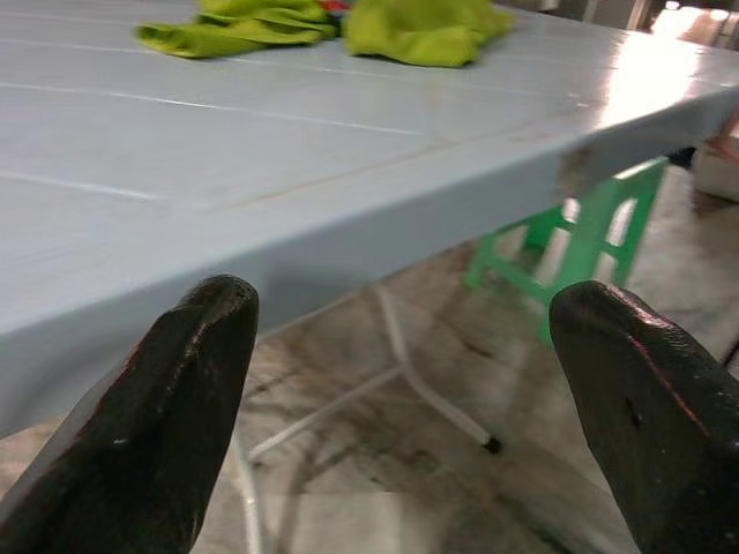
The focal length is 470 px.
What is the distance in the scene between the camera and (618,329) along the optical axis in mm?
77

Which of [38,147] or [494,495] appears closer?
[38,147]

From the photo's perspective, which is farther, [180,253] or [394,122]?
[394,122]

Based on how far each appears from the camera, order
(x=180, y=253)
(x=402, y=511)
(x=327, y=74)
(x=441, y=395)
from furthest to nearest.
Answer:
(x=441, y=395) → (x=402, y=511) → (x=327, y=74) → (x=180, y=253)

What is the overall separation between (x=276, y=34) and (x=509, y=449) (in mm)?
842

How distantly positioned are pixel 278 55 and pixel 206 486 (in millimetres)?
378

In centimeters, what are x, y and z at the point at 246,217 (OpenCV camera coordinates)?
(-5.2, -2.3, 18.9)

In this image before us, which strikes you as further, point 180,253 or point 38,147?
point 38,147

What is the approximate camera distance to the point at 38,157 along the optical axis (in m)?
0.229

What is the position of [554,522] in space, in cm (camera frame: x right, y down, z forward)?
(32.4, 44.4, 83.3)

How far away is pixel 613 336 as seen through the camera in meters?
0.078

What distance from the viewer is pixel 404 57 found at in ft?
1.241

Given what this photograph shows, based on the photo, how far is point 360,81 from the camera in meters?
0.338

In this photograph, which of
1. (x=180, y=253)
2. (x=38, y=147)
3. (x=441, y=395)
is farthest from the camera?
(x=441, y=395)

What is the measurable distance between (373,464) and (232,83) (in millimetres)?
759

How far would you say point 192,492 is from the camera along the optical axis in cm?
7.0

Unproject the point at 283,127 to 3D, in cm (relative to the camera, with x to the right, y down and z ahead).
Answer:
(-5.2, -8.4, 26.6)

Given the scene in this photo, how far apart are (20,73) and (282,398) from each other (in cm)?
77.4

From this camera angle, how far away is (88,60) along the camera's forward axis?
0.358 meters

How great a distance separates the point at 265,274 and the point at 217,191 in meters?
0.060

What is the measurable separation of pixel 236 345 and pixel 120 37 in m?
0.446

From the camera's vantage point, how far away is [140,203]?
0.197 m

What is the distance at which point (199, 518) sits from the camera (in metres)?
0.074
